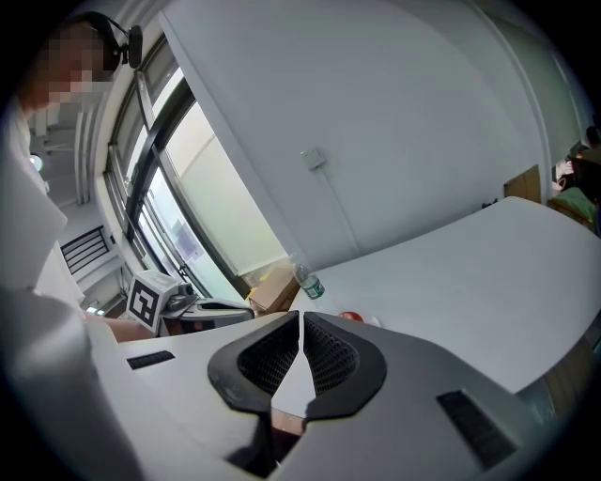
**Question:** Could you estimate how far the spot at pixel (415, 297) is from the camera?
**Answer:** 30.2 cm

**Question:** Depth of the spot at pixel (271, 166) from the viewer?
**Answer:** 62.8 cm

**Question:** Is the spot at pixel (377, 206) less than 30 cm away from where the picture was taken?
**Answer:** No

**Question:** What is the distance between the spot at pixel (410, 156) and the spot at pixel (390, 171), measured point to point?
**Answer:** 12.2 cm

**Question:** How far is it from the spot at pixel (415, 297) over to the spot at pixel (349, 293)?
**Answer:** 21.3 cm

